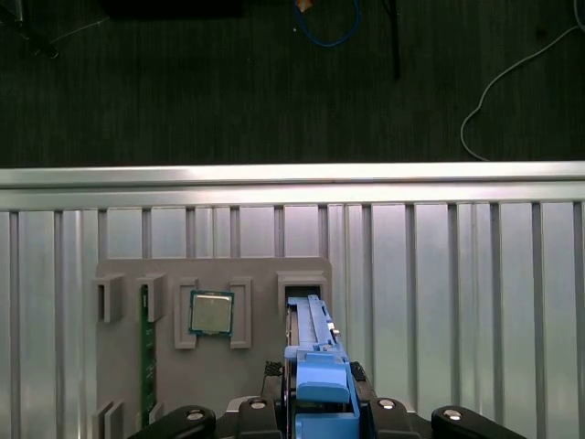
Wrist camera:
Assess if the surface at (282, 327) is at a larger distance from the camera than the disk seen at (314, 352).
A: No B: Yes
Answer:
B
Assess if the surface at (186, 44) is at a larger distance from the camera than the processor chip seen at (211, 313).
A: Yes B: No
Answer:
A
Assess if the surface at (396, 373) is at a larger distance from the camera than the surface at (417, 144).
A: No B: Yes
Answer:
A
Assess if the surface at (179, 67) is at a larger distance from the camera than the green memory stick seen at (143, 352).
A: No B: Yes
Answer:
B
Assess if the surface at (188, 30) is at a larger distance from the camera than the surface at (495, 296).
A: No B: Yes
Answer:
B
